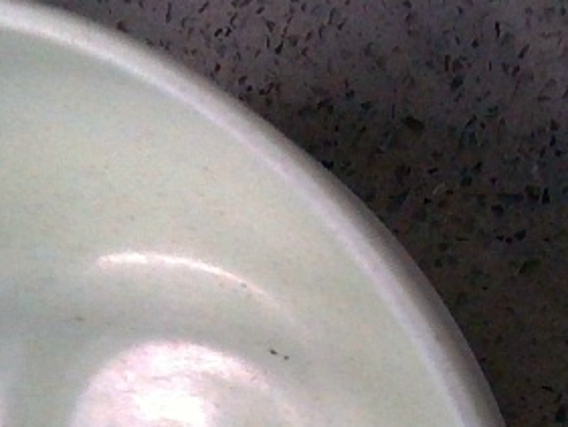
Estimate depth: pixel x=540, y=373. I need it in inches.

Approximately 4.9 in.

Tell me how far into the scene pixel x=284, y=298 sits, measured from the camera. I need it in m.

Approximately 0.126 m.

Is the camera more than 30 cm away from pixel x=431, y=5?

No.

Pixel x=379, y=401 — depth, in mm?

Approximately 119 mm.

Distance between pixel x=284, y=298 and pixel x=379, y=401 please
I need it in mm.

Approximately 22 mm.

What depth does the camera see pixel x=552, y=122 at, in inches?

Approximately 5.1 in.

